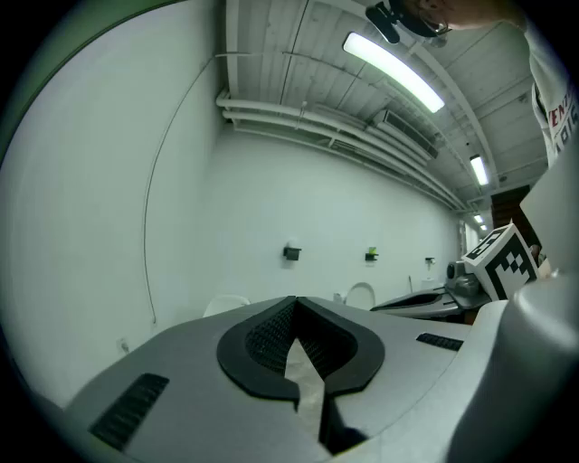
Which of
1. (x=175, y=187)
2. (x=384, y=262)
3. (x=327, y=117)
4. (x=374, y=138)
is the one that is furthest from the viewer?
(x=384, y=262)

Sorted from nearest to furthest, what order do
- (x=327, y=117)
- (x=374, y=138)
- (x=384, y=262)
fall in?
(x=327, y=117), (x=374, y=138), (x=384, y=262)

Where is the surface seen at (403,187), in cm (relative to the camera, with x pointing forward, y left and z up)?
(215.5, -211.9, 82.0)

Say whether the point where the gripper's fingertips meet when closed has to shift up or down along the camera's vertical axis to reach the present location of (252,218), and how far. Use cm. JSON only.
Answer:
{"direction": "up", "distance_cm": 18.4}

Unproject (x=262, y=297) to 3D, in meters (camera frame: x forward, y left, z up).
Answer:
(1.405, 0.331, -0.742)

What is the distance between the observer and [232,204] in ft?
4.712

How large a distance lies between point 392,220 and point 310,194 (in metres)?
1.474

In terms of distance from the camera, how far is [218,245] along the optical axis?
1359 millimetres

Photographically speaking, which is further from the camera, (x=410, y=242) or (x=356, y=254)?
(x=410, y=242)

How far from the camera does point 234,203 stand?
1.445m

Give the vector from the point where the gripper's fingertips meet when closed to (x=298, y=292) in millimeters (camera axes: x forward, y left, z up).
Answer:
(1389, -53, -670)

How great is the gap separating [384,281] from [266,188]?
2175 millimetres

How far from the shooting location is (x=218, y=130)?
55.09 inches

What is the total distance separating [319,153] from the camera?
177.1 centimetres

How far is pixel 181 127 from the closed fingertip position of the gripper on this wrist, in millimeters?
1364

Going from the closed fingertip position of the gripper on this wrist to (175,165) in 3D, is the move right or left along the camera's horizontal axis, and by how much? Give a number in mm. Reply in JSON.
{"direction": "left", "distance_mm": 922}

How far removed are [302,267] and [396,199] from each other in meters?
2.051

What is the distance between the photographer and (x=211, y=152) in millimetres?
1385

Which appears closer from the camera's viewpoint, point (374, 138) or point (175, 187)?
point (175, 187)

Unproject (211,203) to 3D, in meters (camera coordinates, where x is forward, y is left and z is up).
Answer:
(1.381, 0.909, 0.293)

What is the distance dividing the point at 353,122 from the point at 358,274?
197.7 cm

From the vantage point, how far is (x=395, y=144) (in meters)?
1.437

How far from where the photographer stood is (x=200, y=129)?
100.3cm

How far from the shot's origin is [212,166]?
4.653 feet

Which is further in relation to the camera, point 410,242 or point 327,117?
point 410,242

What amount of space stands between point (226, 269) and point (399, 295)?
2680 mm

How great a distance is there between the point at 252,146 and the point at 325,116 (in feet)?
3.121
